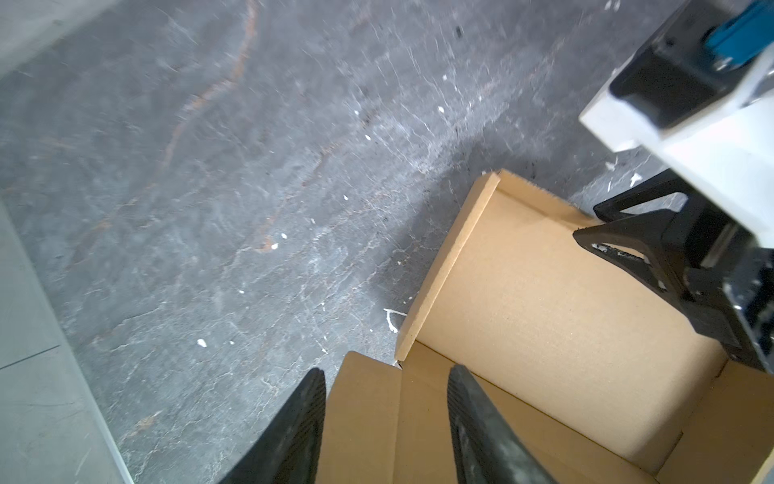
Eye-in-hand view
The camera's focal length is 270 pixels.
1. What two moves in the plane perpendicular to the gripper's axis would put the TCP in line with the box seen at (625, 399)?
22 centimeters right, then 16 centimeters down
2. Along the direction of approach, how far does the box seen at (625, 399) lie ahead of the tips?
10 centimeters
